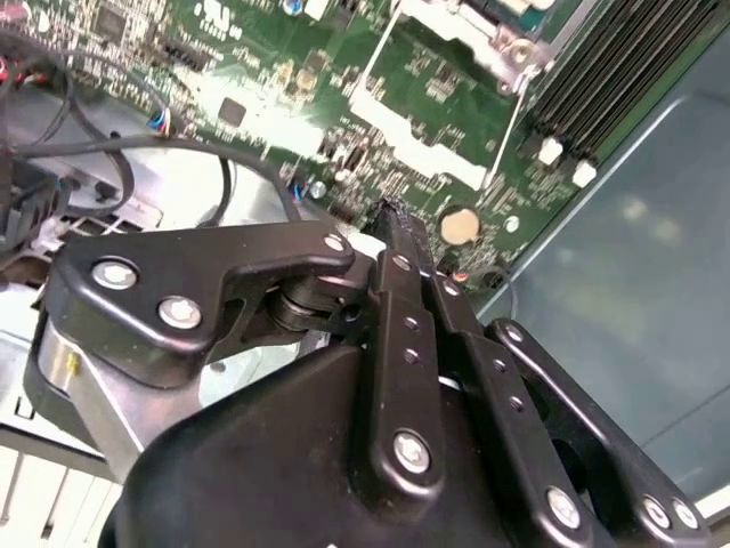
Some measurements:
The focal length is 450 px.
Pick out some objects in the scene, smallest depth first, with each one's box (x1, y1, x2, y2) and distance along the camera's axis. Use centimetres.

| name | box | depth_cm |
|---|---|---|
| green motherboard | [24, 0, 727, 288] | 18.8 |
| black cable | [0, 26, 169, 111] | 19.2 |
| black cable | [31, 71, 74, 144] | 19.9 |
| black cable | [9, 135, 301, 220] | 20.9 |
| black cable | [66, 96, 136, 217] | 20.9 |
| black cable | [471, 265, 518, 320] | 23.4 |
| black cable | [198, 156, 233, 227] | 24.3 |

